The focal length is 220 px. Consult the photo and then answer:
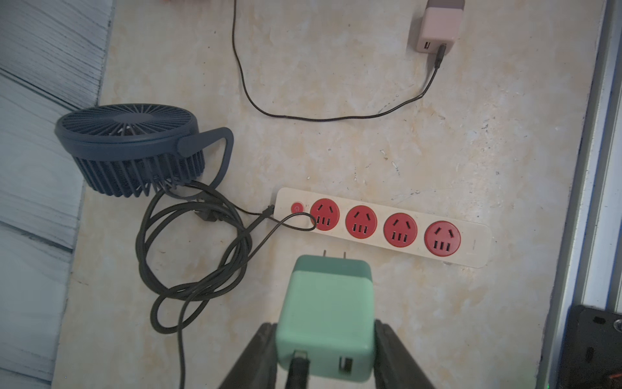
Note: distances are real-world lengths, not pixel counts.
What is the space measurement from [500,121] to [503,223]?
0.111 m

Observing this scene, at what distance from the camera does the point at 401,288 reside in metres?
0.272

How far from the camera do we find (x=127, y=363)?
0.349m

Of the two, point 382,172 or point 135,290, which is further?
point 135,290

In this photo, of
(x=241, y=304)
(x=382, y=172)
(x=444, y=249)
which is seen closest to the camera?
(x=444, y=249)

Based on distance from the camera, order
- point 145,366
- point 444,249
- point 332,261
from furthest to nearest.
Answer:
point 145,366
point 444,249
point 332,261

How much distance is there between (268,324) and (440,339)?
263 millimetres

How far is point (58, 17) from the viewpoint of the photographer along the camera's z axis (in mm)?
322

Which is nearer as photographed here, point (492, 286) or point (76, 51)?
point (492, 286)

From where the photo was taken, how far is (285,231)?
0.987 feet

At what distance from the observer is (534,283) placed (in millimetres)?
245

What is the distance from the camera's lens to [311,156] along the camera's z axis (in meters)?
0.297

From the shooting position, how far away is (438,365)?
26.2cm

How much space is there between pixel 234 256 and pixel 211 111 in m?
0.205

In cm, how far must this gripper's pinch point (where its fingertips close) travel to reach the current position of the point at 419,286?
21.8

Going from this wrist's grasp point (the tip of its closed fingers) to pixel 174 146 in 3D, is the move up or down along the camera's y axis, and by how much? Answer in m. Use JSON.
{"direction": "up", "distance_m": 0.107}

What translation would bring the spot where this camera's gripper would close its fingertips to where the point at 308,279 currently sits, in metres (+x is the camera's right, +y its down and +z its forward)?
(-0.004, -0.018, 0.005)

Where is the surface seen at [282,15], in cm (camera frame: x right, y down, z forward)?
(-5.0, -25.2, 30.8)

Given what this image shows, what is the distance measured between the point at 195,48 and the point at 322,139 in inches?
9.66

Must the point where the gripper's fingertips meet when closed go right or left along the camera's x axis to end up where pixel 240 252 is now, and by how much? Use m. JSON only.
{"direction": "left", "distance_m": 0.107}

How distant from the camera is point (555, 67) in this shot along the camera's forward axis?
0.800 ft

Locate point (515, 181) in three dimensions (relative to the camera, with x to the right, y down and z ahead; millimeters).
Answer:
(227, -26, 250)

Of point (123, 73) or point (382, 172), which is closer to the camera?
point (382, 172)

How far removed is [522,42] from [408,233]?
0.807 feet

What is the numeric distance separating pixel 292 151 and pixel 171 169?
0.145 meters

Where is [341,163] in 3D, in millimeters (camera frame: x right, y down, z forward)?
(32, -51, 289)

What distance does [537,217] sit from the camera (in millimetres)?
246
